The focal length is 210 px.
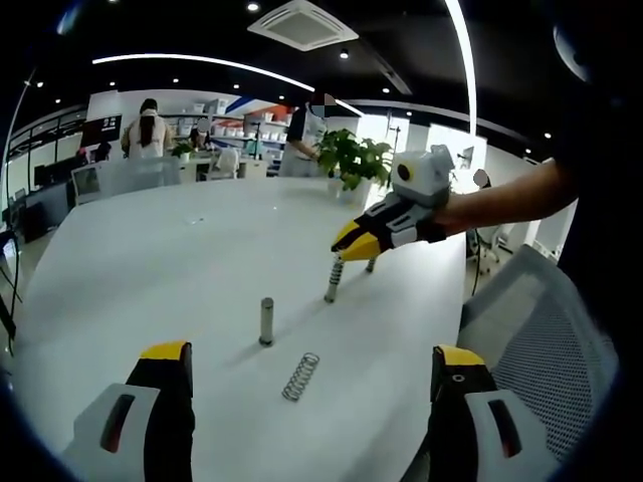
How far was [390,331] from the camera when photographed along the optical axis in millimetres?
246

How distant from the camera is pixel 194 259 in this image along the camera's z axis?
0.323 metres

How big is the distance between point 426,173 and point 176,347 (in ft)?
0.925

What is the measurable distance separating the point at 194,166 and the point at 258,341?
281.3 cm

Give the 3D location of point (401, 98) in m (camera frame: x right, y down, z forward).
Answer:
(2.035, -3.682, 4.000)

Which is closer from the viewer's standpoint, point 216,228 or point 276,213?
point 216,228

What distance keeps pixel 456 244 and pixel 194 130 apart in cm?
429.1

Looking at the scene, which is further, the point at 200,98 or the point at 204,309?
the point at 200,98

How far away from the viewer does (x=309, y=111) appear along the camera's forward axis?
1441 mm

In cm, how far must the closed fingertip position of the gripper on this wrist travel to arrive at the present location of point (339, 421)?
9.1

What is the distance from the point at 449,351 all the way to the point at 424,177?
0.205 meters

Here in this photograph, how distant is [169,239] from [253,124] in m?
3.884

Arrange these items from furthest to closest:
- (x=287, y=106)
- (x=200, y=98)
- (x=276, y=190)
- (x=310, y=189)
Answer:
(x=287, y=106) > (x=200, y=98) > (x=310, y=189) > (x=276, y=190)

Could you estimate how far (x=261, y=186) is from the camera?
3.340 ft

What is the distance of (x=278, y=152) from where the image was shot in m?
4.373

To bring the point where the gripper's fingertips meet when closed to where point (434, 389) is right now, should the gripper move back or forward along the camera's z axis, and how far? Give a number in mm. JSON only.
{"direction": "back", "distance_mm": 42}

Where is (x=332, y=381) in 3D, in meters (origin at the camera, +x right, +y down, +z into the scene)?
(0.013, 0.127, 0.175)

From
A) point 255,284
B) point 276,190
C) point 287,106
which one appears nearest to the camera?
point 255,284

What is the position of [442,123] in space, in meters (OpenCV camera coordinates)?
(3.028, -3.067, 3.886)

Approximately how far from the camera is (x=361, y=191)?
0.894m

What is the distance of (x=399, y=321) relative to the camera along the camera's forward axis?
266 mm

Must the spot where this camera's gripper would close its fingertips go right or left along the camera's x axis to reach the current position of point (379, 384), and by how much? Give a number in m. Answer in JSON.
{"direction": "right", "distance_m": 0.057}

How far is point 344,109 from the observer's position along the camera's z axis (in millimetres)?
5140

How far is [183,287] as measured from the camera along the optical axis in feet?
0.834

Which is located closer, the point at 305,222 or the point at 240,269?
the point at 240,269

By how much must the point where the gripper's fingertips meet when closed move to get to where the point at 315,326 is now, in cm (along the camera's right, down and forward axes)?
(-0.7, 3.5, 12.5)

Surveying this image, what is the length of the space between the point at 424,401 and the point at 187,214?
0.651 m
